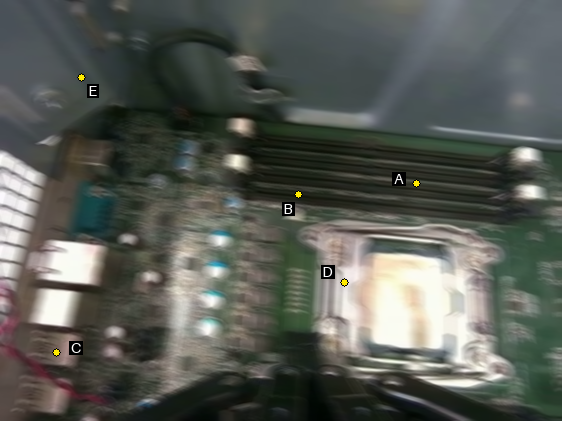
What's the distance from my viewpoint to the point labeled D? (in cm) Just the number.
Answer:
16.7
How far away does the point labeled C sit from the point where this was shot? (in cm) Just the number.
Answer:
14.5
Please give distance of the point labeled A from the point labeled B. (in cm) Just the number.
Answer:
6.4
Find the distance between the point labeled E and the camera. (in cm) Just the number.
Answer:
12.3
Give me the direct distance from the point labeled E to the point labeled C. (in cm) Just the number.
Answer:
11.1
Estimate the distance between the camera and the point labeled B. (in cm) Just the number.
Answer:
18.2
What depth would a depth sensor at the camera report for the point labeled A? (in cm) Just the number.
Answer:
18.7
